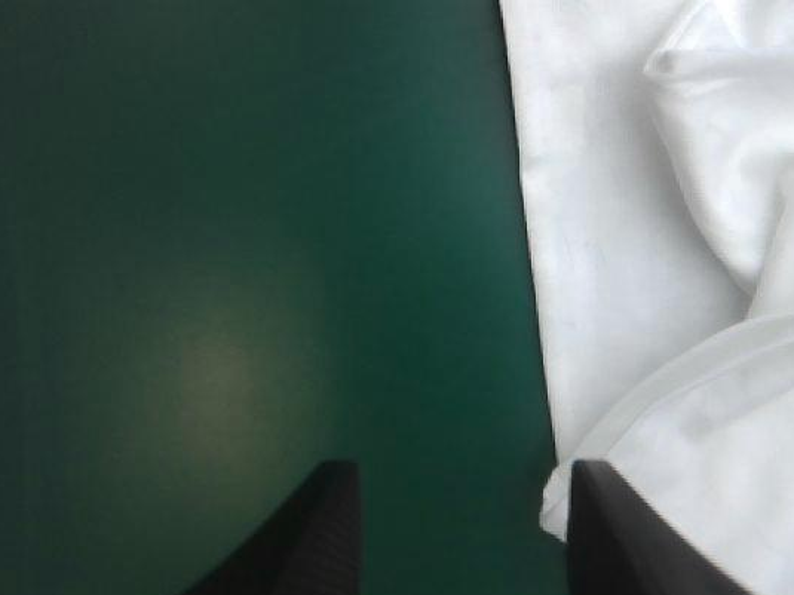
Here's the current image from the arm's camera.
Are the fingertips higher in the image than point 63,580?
Yes.
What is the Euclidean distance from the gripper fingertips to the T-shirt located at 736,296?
Something like 15.1 cm.
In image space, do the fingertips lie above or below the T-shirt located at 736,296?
The fingertips appear below the T-shirt located at 736,296 in the picture.
